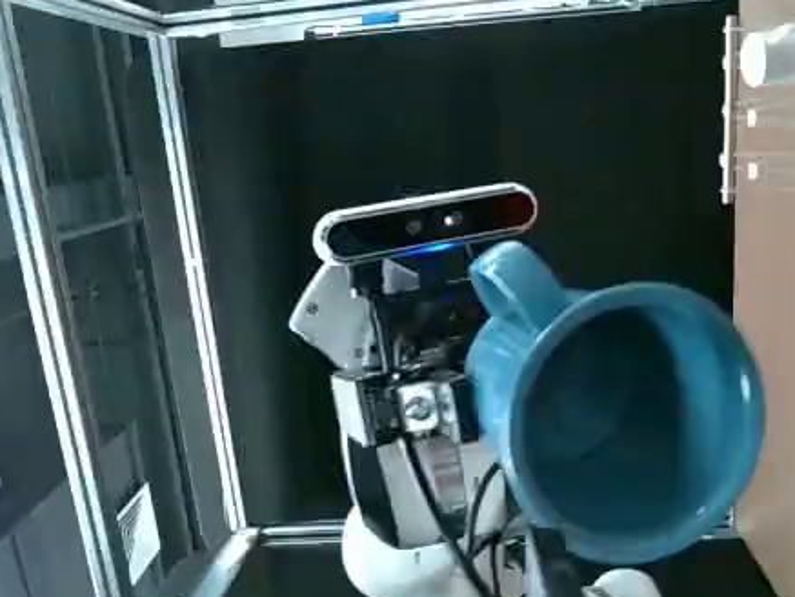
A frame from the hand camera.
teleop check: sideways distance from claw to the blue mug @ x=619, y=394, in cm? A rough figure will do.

That's 7 centimetres right.

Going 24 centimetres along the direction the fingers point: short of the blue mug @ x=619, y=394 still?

Nope.

